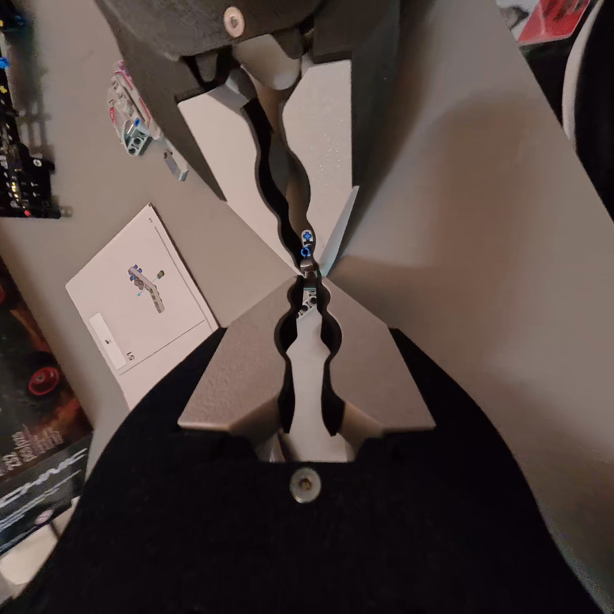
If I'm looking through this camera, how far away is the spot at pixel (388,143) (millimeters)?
approx. 148 millimeters

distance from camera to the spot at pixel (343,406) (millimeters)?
approx. 69 millimeters

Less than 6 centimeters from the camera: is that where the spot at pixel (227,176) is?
no

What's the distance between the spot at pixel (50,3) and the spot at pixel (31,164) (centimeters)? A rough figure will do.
approx. 12 centimeters

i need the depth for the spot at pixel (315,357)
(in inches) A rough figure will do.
approx. 7 inches

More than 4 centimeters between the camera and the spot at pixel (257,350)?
yes

